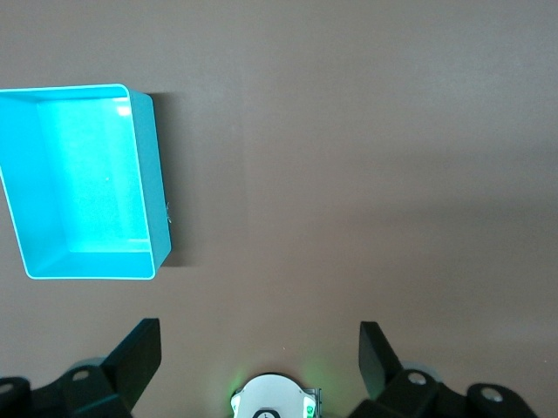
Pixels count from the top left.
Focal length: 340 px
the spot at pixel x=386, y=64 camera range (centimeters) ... 56.2
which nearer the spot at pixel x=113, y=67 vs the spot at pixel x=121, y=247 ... spot at pixel x=113, y=67
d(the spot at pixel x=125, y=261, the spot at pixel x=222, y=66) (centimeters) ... 40.8
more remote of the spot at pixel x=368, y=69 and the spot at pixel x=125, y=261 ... spot at pixel x=125, y=261
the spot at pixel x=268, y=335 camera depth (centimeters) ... 72.0
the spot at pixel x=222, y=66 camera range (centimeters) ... 58.0
